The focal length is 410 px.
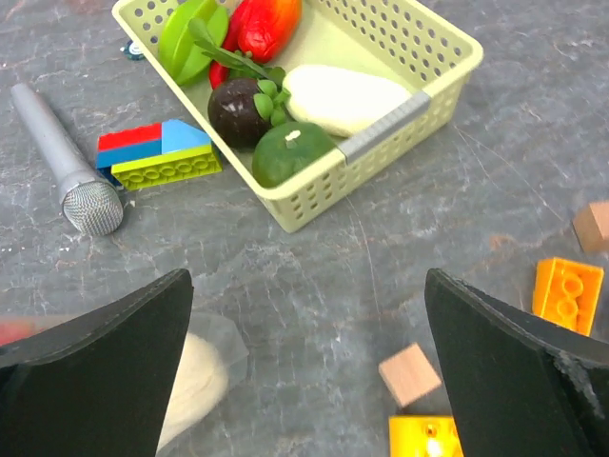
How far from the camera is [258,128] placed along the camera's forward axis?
36.0 centimetres

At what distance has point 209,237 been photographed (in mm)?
371

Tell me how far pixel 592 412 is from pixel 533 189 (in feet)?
1.083

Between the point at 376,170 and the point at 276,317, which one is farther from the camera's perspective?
the point at 376,170

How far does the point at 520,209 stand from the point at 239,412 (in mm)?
277

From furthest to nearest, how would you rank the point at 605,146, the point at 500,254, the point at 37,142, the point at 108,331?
the point at 37,142 > the point at 605,146 > the point at 500,254 > the point at 108,331

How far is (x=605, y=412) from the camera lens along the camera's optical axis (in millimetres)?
58

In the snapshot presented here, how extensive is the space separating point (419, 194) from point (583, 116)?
0.173 metres

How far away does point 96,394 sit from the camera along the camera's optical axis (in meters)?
0.084

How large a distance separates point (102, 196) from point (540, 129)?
15.61 inches

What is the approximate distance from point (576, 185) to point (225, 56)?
13.09 inches

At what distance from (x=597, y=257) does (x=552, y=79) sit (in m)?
0.186

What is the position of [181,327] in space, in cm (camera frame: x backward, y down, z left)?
(-13.7, 3.3, 4.1)

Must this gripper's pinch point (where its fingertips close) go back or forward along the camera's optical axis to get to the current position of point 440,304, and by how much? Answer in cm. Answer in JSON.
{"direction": "back", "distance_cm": 1.9}

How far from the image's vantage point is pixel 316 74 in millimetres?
365

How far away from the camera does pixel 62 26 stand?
1.771 ft

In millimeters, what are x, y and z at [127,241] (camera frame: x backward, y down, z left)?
(-381, 12, 163)

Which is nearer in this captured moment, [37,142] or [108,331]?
[108,331]

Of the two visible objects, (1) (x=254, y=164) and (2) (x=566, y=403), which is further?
(1) (x=254, y=164)

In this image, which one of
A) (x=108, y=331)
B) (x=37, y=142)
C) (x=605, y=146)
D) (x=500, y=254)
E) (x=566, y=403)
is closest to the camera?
(x=566, y=403)

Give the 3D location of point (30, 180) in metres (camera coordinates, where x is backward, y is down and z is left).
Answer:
(-0.431, -0.050, 0.285)

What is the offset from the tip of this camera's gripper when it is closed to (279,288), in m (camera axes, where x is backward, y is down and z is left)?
(-0.191, 0.033, 0.022)

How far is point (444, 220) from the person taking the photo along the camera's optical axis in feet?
1.135

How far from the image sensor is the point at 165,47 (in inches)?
16.52

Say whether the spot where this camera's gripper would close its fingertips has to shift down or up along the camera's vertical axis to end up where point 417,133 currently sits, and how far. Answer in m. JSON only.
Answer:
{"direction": "up", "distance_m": 0.100}

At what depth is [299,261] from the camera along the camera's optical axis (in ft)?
1.143

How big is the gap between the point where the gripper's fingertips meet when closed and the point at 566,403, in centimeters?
9.4
